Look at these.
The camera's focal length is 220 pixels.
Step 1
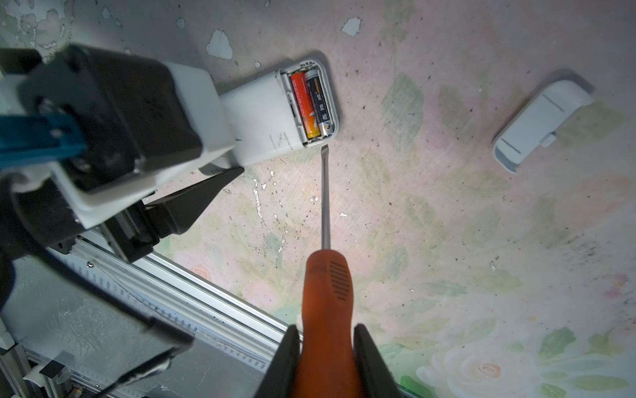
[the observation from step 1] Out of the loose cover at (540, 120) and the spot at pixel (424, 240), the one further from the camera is the spot at pixel (424, 240).
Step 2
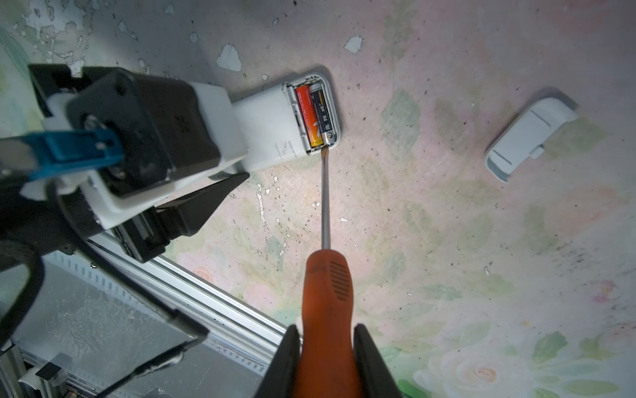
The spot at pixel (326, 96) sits 17.7 centimetres from the camera.
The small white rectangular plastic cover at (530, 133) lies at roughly 16.7 centimetres from the camera.
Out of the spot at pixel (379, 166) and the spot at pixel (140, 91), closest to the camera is the spot at pixel (140, 91).
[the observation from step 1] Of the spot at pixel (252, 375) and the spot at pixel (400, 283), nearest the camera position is the spot at pixel (400, 283).
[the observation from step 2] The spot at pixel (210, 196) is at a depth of 16.8 centimetres.
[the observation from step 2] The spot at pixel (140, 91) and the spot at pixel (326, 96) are 13.4 centimetres apart.
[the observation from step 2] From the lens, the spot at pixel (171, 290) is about 32.5 centimetres away.
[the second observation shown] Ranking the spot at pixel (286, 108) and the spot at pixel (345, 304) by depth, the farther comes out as the spot at pixel (286, 108).
